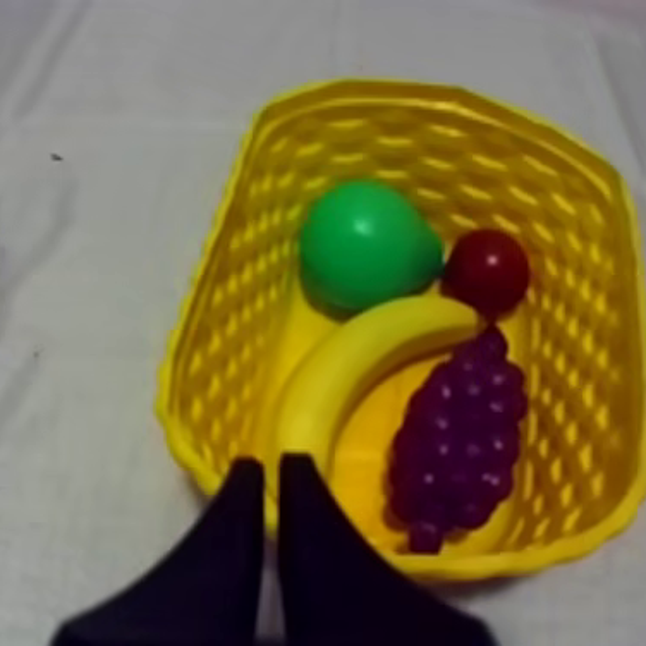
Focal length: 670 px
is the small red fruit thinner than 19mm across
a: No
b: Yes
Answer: a
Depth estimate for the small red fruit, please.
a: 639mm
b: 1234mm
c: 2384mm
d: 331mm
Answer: d
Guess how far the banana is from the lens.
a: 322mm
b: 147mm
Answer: a
